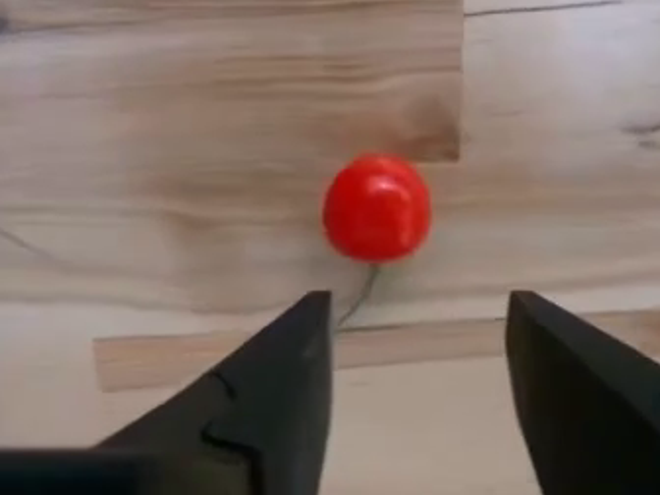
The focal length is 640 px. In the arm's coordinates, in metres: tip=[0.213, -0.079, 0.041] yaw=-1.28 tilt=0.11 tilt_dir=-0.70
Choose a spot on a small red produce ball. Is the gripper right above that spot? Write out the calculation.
Small red produce ball: pixel (376, 217)
Where the gripper would land: (403, 249)
Gap right in the picture ≈ -0.007 m
Gap up in the picture ≈ 0.008 m
Picture right, in the arm's axes = (cos(yaw), sin(yaw)) = (cos(-1.28), sin(-1.28)) = (0.287, -0.958)
Picture up, in the arm's axes = (-sin(yaw), cos(yaw)) = (0.958, 0.287)
Move = gap right * picture right + gap up * picture up = -0.007 * (0.287, -0.958) + 0.008 * (0.958, 0.287) = (0.006, 0.009) m
Goal = tip + move = (0.213, -0.079) + (0.006, 0.009) = (0.219, -0.070) m
Distance to move = sqrt(0.006^2 + 0.009^2) = 0.011 m
Lined up (within 0.02 m)? 0.011 < 0.02, so yes
